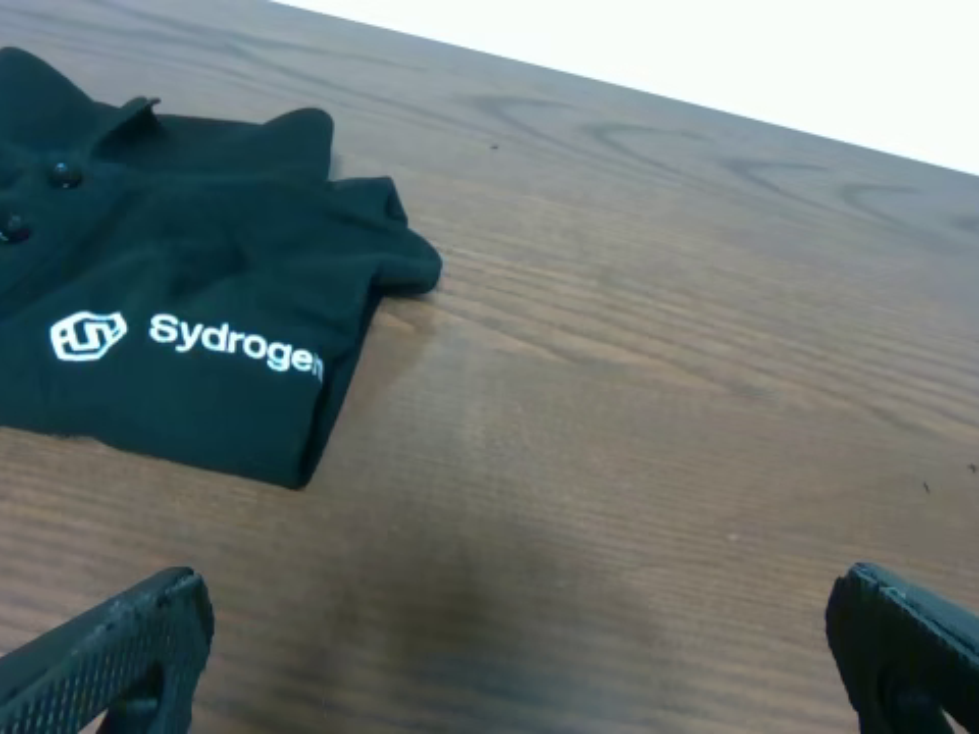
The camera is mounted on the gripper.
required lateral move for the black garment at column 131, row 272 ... left
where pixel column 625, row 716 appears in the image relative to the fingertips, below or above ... below
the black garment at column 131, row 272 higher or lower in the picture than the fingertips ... higher
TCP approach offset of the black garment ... 0.163 m
